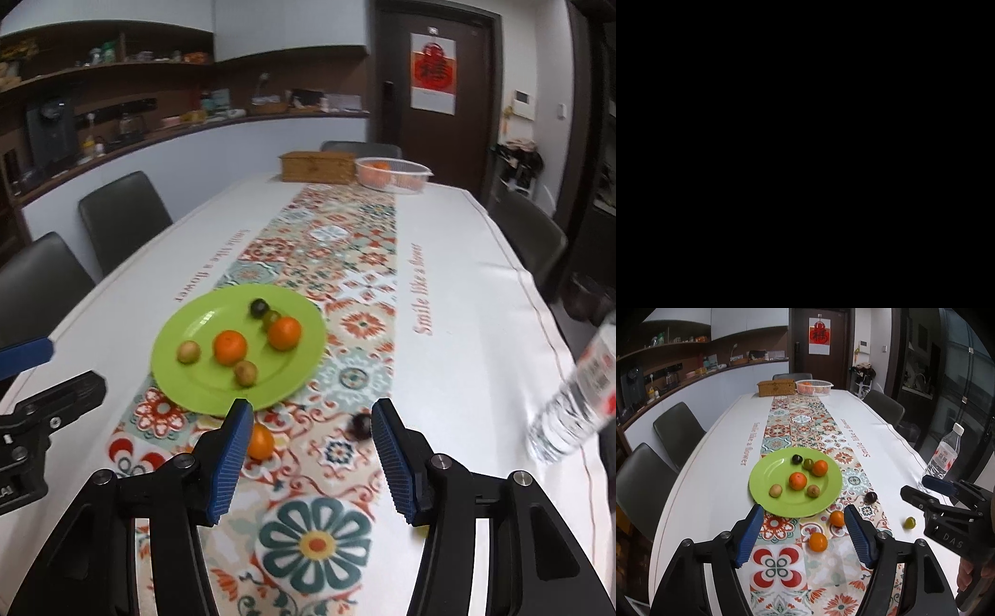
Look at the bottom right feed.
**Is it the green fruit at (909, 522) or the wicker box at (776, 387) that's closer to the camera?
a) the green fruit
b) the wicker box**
a

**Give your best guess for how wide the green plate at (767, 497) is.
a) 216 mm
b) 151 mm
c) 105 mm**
a

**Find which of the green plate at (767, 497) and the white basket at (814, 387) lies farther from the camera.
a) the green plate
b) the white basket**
b

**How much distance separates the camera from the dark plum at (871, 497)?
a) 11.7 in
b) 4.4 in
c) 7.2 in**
a

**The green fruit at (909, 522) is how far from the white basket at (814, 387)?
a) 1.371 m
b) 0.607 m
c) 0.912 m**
c

